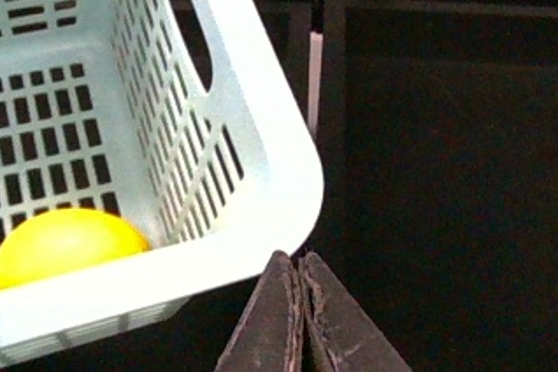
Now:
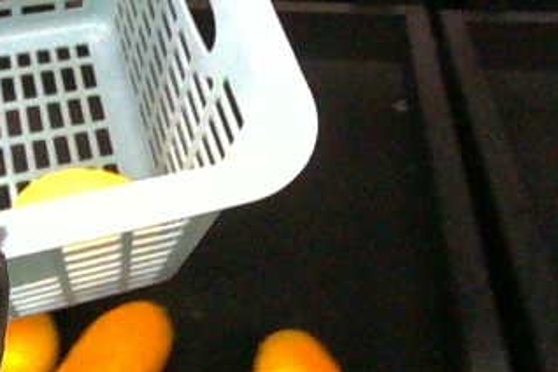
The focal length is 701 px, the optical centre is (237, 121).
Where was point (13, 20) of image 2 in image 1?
[3, 40]
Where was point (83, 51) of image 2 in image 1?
[78, 71]
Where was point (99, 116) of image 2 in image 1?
[95, 141]
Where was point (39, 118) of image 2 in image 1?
[33, 145]
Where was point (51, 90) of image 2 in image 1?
[45, 114]
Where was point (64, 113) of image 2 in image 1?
[59, 138]
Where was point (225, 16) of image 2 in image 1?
[222, 58]
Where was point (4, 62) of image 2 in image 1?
out of view
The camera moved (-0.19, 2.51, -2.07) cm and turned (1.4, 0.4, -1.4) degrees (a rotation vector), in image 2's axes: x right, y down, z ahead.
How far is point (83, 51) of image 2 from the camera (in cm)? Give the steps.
Match in image 1: (78, 71)
Lens distortion: small
Without the rotation = (78, 71) rotated by (-1.4, -0.4, 1.4) degrees = (74, 84)
Shift in y = 84 - 51 = 33 px
Pixels from centre = 84 - 121 = -37 px
Depth = (focal length * move down - pixels from centre * move ahead) / shift = (701 * 2.51 - (-37) * (-2.07)) / 33 = (1759.51 - 76.59) / 33 = 1682.92 / 33 = 51.0 cm
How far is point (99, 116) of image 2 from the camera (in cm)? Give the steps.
Match in image 1: (95, 141)
Lens distortion: small
Without the rotation = (95, 141) rotated by (-1.4, -0.4, 1.4) degrees = (89, 155)
Shift in y = 155 - 116 = 39 px
Pixels from centre = 155 - 121 = 34 px
Depth = (focal length * move down - pixels from centre * move ahead) / shift = (701 * 2.51 - 34 * (-2.07)) / 39 = (1759.51 - (-70.38)) / 39 = 1829.89 / 39 = 46.9 cm
